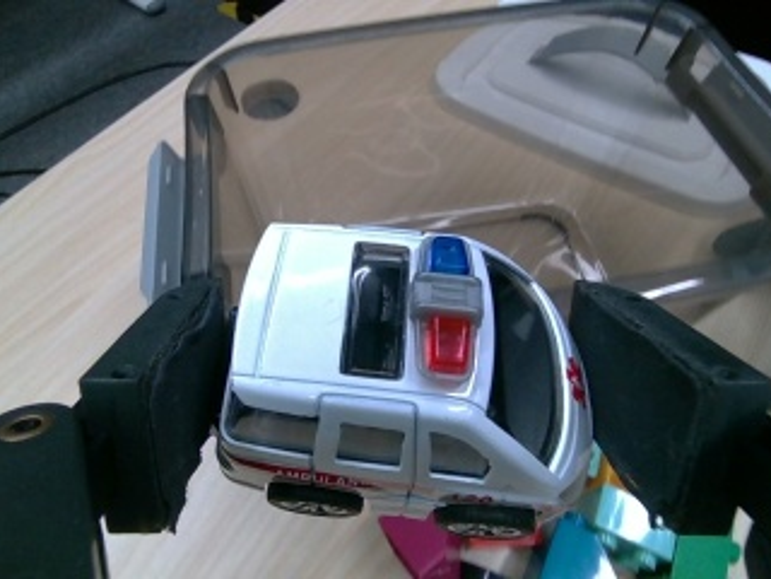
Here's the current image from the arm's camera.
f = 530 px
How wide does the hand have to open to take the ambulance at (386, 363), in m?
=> 0.057
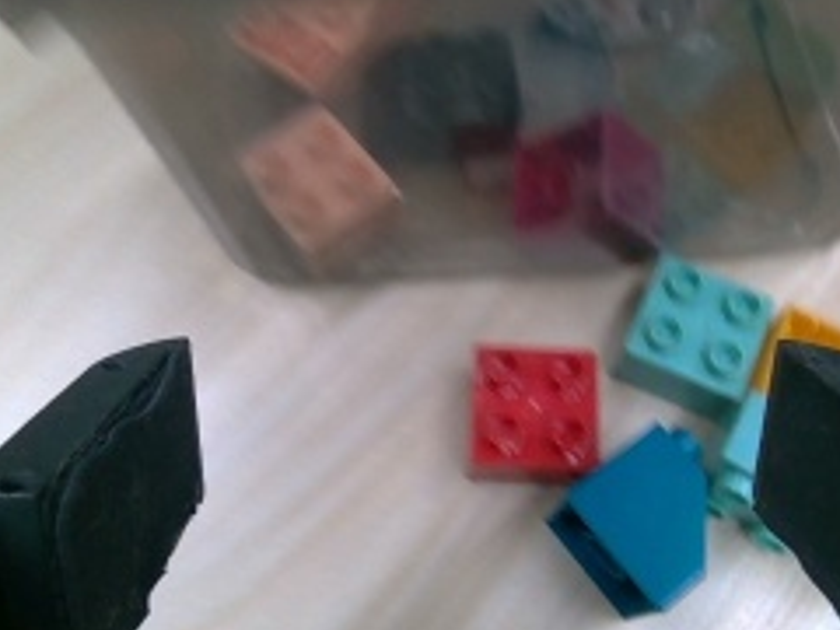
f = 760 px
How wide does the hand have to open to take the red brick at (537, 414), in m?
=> 0.032
